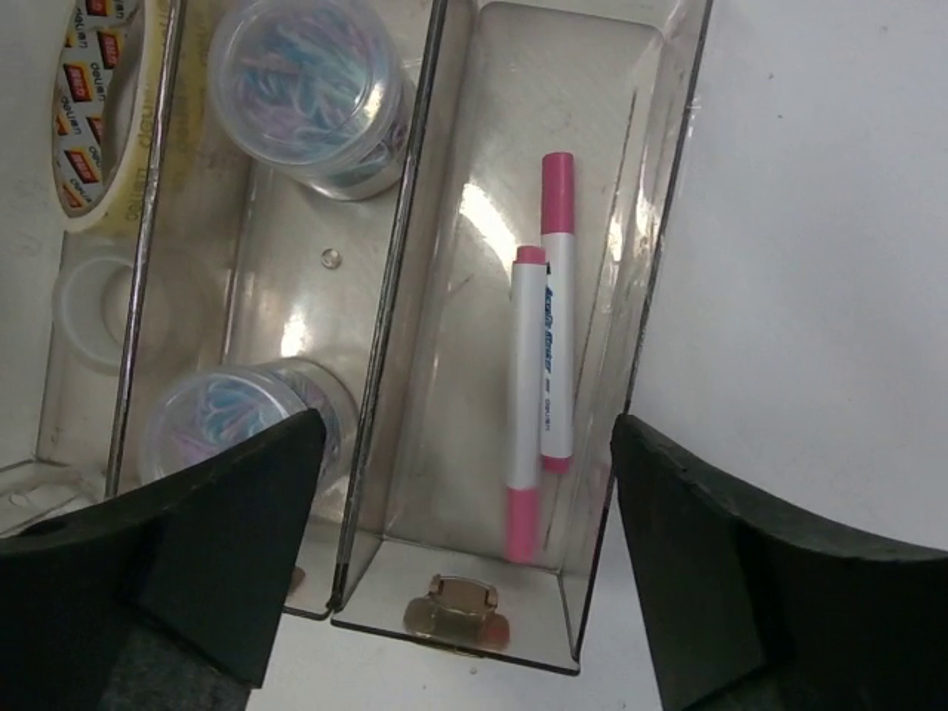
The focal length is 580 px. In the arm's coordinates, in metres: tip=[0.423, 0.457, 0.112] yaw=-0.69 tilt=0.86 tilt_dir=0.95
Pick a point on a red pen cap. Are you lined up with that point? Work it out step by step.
Red pen cap: pixel (557, 218)
Going straight down, the gripper lands at: (492, 396)
Error right in the picture ~ 0.026 m
Error up in the picture ~ 0.066 m
Picture right, in the arm's axes = (cos(yaw), sin(yaw)) = (cos(-0.69), sin(-0.69)) = (0.771, -0.637)
Picture up, in the arm's axes = (-sin(yaw), cos(yaw)) = (0.637, 0.771)
Move = error right * picture right + error up * picture up = 0.026 * (0.771, -0.637) + 0.066 * (0.637, 0.771) = (0.062, 0.034) m
Target = tip + move = (0.423, 0.457) + (0.062, 0.034) = (0.485, 0.491) m
Length of the move = sqrt(0.062**2 + 0.034**2) = 0.071 m
Lined up (within 0.02 m)? 0.071 >= 0.02, so no
